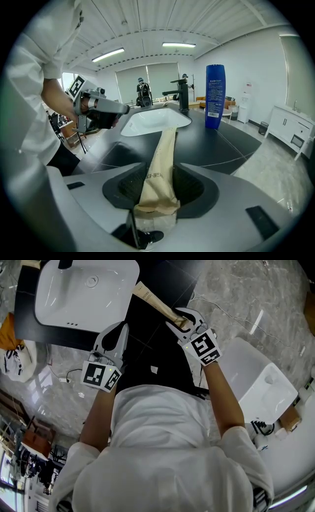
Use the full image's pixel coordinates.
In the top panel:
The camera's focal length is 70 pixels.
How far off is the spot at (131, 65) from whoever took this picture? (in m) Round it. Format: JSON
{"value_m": 3.1}
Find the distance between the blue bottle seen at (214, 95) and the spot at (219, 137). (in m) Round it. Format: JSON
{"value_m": 0.1}
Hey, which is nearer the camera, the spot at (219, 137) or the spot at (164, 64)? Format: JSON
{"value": "spot at (219, 137)"}
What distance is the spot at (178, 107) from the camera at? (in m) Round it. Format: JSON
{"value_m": 0.6}
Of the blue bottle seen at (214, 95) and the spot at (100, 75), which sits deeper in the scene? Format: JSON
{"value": "spot at (100, 75)"}
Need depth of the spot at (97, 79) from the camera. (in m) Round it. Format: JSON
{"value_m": 3.1}
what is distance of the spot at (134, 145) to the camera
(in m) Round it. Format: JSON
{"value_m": 0.2}
